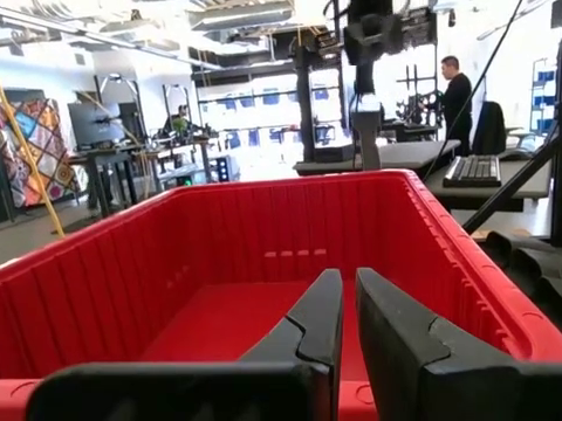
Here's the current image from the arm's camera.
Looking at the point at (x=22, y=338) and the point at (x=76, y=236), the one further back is the point at (x=76, y=236).
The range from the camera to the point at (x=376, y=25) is 22.4 inches.
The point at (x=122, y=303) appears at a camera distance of 20.0 inches.
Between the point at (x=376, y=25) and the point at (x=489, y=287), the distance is 18.8 inches.
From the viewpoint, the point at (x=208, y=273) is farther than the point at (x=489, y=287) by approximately 19.9 inches.
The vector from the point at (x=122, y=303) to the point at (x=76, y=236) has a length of 4.4 inches.
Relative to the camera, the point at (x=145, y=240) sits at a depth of 22.7 inches.
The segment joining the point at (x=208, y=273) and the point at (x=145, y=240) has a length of 7.2 inches.
